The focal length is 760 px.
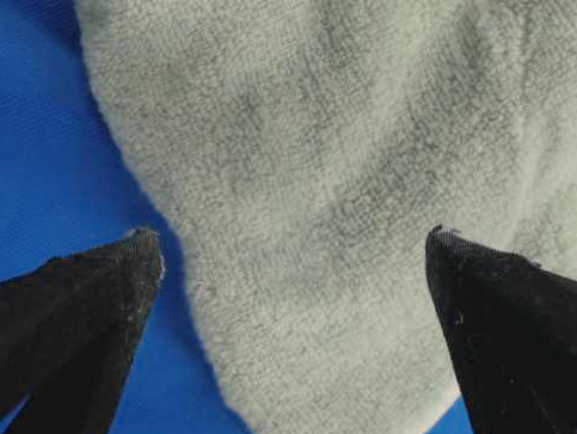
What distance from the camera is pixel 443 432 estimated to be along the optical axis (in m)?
0.264

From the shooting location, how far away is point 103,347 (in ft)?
0.457

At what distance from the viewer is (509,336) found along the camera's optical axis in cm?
11.6

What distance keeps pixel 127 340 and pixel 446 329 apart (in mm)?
62

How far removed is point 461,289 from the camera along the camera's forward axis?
0.456ft

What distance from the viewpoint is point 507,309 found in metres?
0.116

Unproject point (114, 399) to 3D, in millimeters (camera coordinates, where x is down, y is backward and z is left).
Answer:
(33, -138, 32)

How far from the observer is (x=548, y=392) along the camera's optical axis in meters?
0.102

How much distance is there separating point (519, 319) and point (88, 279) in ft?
0.223

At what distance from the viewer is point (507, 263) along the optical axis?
134mm

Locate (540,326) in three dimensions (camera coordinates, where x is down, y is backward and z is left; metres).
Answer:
(0.015, -0.104, -0.035)

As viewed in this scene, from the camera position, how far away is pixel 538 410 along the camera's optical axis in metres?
0.126

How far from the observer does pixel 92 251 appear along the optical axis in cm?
14.5

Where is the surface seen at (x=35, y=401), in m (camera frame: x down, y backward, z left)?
(0.032, -0.131, 0.044)

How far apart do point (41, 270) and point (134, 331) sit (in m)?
0.026

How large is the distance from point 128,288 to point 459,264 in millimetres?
61
